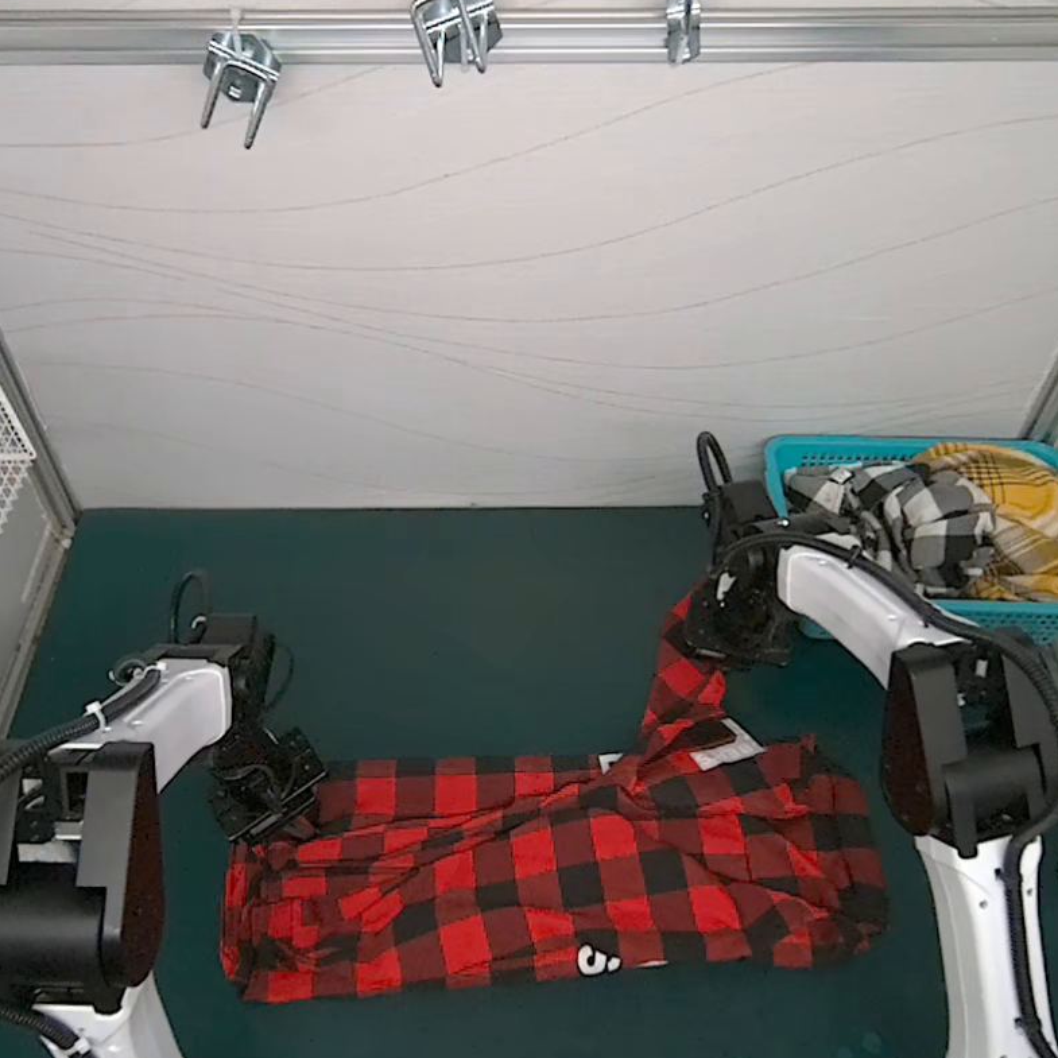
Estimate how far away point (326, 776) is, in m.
0.854
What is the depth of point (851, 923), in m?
0.879
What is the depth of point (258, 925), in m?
0.880
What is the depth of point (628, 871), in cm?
90.4
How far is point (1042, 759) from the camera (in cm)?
64.2
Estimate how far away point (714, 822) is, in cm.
95.5
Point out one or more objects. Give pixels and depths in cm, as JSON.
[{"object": "yellow plaid shirt", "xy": [1042, 547], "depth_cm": 106.9}]
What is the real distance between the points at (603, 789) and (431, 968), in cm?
23.0
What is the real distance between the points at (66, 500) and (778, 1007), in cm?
100.2
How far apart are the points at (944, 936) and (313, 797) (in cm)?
50.9
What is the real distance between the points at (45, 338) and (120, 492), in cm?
23.3
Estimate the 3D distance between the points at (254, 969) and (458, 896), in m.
0.188
